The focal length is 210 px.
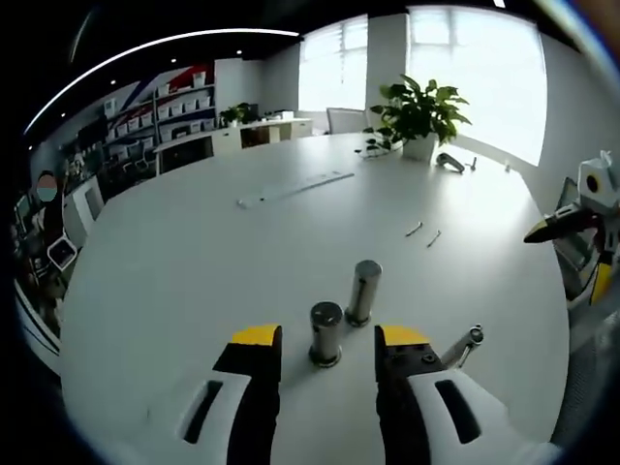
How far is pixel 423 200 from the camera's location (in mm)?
406

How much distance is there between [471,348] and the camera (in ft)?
0.295

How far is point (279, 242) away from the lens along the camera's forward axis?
0.274 metres

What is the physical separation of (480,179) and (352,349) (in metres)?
0.836

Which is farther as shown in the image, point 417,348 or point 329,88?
point 329,88

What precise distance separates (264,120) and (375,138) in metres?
2.623

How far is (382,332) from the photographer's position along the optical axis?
0.095 metres

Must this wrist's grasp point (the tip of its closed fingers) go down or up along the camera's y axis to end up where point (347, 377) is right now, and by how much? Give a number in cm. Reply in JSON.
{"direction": "down", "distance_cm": 5.2}

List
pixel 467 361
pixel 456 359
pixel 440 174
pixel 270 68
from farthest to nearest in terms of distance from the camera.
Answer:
pixel 270 68 → pixel 440 174 → pixel 467 361 → pixel 456 359

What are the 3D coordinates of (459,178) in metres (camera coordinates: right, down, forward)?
(0.472, -0.204, 0.587)

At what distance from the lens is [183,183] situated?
49.4 cm

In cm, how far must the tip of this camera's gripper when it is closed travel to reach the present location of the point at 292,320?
7.4

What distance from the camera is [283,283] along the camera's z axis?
0.707 feet

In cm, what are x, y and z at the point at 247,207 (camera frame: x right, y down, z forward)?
(-14.2, -5.4, 35.6)

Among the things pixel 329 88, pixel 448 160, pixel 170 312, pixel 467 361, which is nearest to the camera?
pixel 467 361

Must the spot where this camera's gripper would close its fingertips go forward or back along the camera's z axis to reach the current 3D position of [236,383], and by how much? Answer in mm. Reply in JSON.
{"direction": "back", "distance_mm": 59}

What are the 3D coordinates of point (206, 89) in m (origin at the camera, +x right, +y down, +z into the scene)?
(-2.736, -3.423, 3.249)

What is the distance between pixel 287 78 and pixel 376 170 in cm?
453.2

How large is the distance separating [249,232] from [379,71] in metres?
2.962

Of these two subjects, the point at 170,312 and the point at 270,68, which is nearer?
the point at 170,312

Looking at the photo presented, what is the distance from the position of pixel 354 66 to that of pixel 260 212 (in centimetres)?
338.8

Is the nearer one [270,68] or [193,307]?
[193,307]

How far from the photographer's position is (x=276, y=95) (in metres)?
3.970

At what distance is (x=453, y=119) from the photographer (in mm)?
570

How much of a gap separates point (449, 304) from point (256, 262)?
0.764 ft

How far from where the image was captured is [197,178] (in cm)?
51.8

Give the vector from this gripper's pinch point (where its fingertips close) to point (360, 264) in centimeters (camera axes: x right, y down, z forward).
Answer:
(2.3, -3.8, 3.2)
